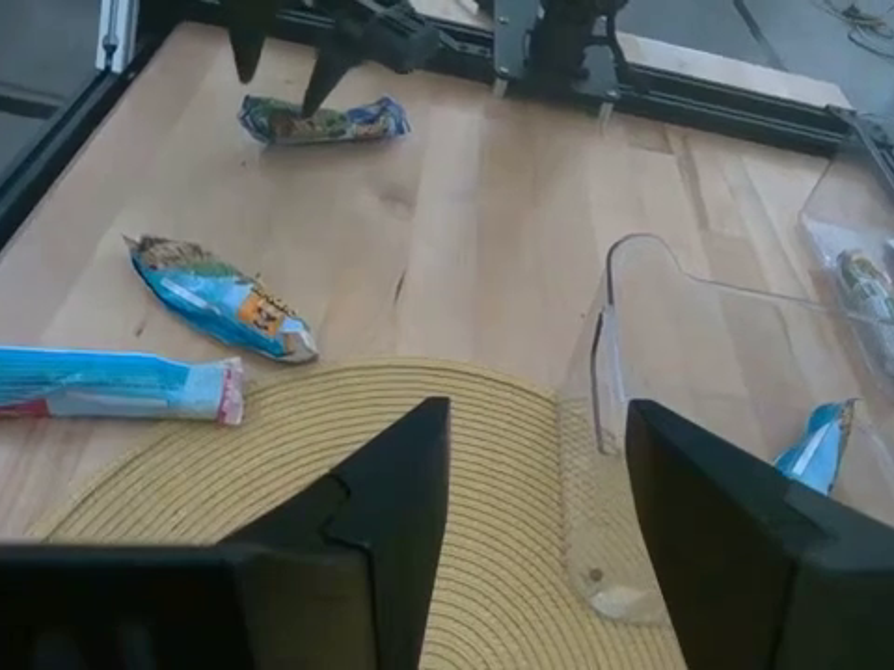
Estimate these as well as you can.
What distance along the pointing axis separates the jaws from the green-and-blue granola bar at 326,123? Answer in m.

0.385 m or so.

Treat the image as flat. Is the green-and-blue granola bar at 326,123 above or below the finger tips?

The green-and-blue granola bar at 326,123 appears above the finger tips in the image.

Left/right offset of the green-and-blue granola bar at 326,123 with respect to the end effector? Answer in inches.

5.1 in to the left to line up with the green-and-blue granola bar at 326,123.

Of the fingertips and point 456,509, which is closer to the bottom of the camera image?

Point 456,509 is nearer the bottom of the camera image than the fingertips.

